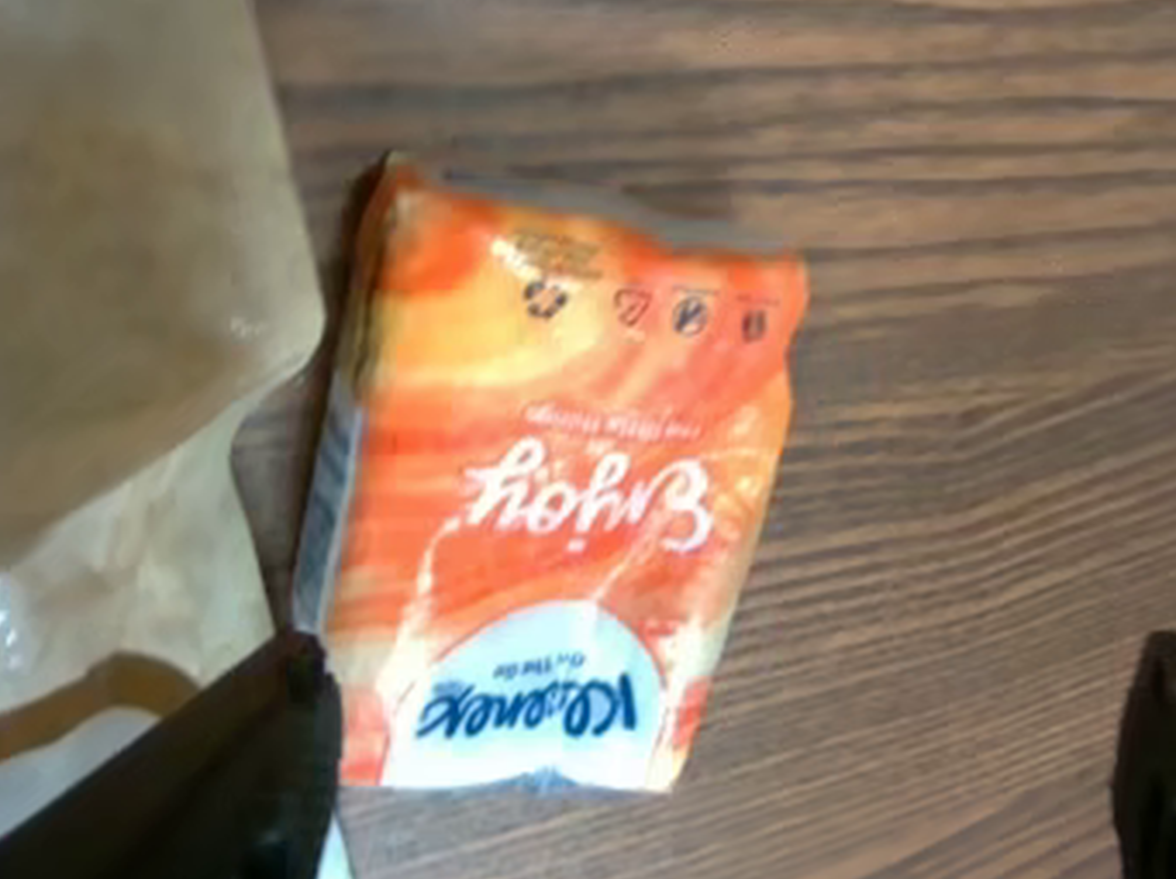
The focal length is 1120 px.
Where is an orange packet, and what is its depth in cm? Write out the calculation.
Location: (553, 436)
Edge pixels: (489, 781), (599, 195)
Span in the image = sqrt((599 - 489)^2 + (781 - 195)^2) = 596 px
Real span ≈ 7.8 cm
Depth = focal length * real span / span in the image = 1120 * 7.8 / 596 = 14.7 cm
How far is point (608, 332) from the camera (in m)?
0.13
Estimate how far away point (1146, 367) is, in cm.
20.6
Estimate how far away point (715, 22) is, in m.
0.15
